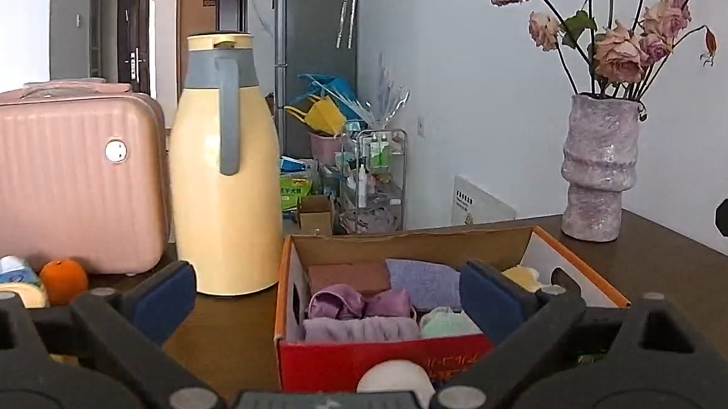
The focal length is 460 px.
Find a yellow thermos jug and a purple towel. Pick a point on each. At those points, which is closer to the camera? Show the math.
Yellow thermos jug: pixel (225, 186), depth ≈ 50.8 cm
Purple towel: pixel (379, 328), depth ≈ 37.6 cm
Depths: 37.6 < 50.8
Closer to the camera: purple towel
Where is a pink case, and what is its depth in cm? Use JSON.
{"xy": [61, 167], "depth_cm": 50.2}
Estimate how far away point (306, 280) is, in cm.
54.0
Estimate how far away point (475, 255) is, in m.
0.572
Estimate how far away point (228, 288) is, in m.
0.530
